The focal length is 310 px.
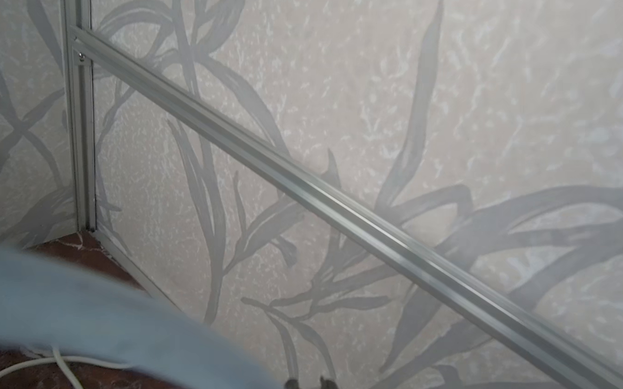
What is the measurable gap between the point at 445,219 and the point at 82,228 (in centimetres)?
77.5

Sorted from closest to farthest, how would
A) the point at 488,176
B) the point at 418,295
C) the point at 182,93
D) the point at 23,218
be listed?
the point at 488,176
the point at 418,295
the point at 182,93
the point at 23,218

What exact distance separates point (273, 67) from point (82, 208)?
1.922 ft

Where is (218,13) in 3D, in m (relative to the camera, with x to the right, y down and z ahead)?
(-0.122, -0.219, 0.421)

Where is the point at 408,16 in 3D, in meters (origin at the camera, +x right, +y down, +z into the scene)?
(0.092, -0.157, 0.308)

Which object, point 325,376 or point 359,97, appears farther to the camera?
point 325,376

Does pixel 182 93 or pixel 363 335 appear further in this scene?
pixel 182 93

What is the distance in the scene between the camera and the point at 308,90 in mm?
380

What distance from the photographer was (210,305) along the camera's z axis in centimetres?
58.5

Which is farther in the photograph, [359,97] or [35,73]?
[35,73]

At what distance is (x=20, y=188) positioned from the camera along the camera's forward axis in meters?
0.602

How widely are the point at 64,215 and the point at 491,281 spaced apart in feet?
2.724

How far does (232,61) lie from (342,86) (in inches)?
6.50

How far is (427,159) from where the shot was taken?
328mm

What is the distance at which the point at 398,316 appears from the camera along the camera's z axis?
15.23 inches

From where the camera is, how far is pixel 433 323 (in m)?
0.365

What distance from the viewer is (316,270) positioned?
1.437 ft

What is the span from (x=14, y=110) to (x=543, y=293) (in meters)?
0.812

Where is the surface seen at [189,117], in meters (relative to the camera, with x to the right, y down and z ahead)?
(-0.168, -0.097, 0.433)

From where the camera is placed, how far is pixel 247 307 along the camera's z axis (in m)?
0.532

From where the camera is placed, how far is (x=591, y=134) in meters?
0.259

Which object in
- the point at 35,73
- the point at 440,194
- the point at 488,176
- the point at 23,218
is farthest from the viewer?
the point at 23,218

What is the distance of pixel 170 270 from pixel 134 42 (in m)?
0.389
